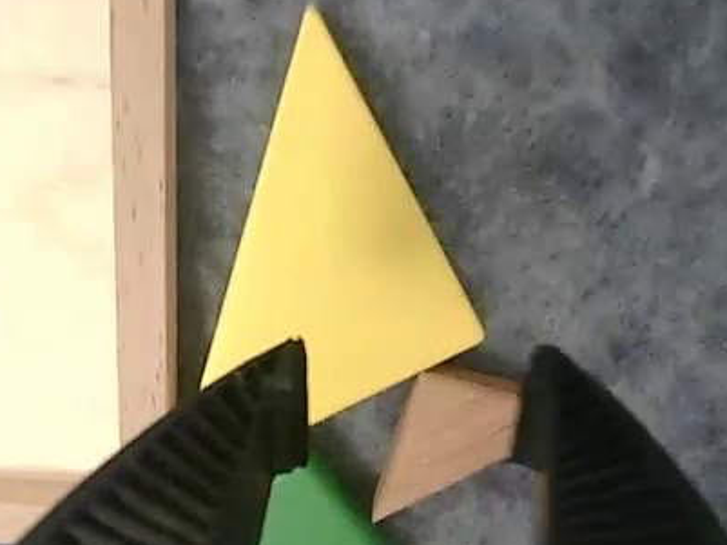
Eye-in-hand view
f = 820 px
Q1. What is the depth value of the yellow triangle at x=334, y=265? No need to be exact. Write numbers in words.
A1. fifteen centimetres

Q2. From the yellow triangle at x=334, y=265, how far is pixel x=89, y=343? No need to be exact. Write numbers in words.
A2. five centimetres

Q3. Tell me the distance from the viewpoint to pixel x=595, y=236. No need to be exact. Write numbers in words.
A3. sixteen centimetres

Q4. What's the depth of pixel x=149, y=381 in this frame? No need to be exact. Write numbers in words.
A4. sixteen centimetres

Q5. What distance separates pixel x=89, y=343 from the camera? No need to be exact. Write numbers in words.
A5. sixteen centimetres

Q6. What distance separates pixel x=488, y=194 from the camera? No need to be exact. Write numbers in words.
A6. fifteen centimetres

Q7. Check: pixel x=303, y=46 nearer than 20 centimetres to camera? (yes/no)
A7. yes

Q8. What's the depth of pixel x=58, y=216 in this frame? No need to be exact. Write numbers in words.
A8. fifteen centimetres

